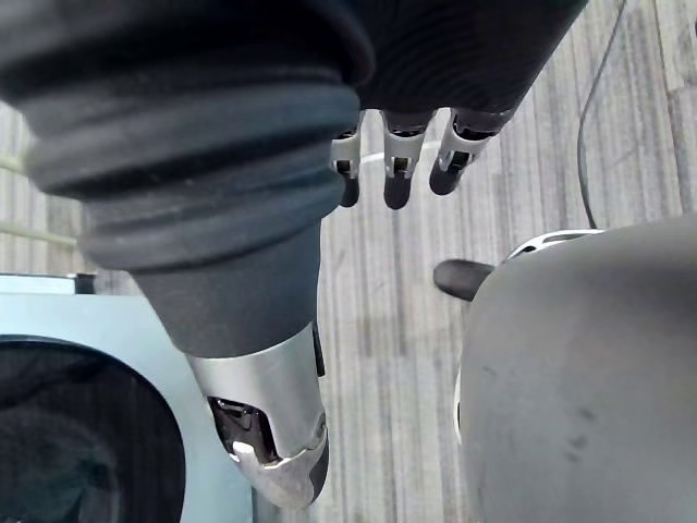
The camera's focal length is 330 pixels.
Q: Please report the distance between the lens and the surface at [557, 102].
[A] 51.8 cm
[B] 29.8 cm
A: A
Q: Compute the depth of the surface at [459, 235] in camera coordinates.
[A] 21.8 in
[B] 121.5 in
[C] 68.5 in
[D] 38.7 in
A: A
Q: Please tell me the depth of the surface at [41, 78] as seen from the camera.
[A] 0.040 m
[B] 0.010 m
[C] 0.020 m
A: A
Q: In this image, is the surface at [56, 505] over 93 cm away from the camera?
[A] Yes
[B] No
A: B
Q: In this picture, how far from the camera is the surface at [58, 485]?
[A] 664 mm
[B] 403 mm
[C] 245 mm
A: B
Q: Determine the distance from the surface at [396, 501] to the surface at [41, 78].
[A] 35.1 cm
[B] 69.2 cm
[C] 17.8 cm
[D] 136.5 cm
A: B
